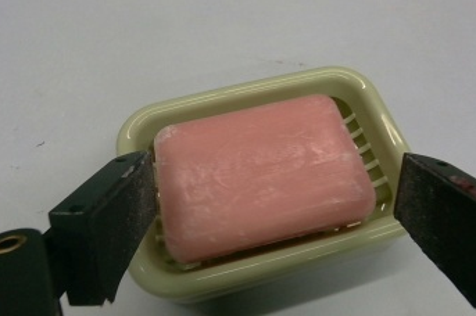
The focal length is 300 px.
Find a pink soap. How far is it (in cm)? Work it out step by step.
Location: (264, 183)
Opposite edges: (159, 199), (356, 152)
Size in the image = sqrt((356 - 159)^2 + (199 - 152)^2) = 203 px
Real size: about 7.6 cm
Depth = focal length * real size / size in the image = 300 * 7.6 / 203 = 11.2 cm
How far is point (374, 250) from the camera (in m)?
0.138
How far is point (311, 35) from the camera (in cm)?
20.3
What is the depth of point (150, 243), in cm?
11.5
